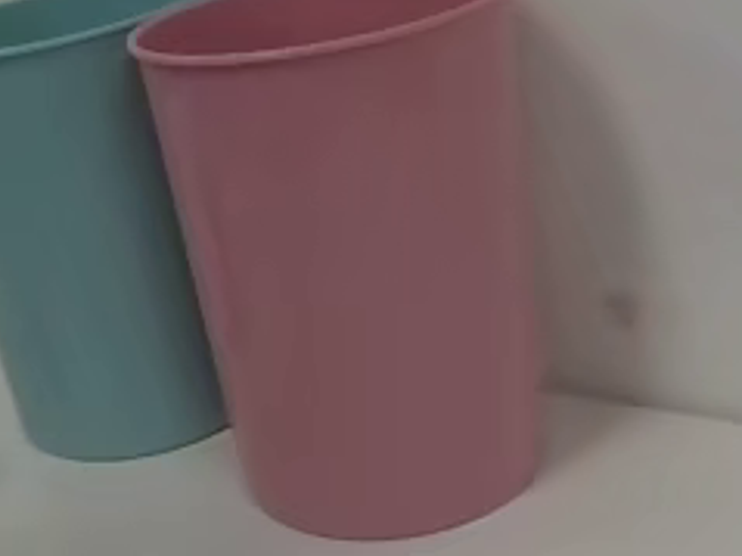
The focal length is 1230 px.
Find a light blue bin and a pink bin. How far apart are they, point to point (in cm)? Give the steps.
Light blue bin: pixel (45, 144), depth ≈ 56.0 cm
Pink bin: pixel (355, 206), depth ≈ 46.6 cm
Difference across the image ≈ 14.1 cm
Depth difference = 56.0 - 46.6 = 9.4 cm
Total distance = √(difference across the image² + depth difference²) = √(14.1² + 9.4²) = 16.9 cm
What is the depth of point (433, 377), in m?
0.51
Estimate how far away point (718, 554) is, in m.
0.49
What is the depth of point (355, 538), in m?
0.54
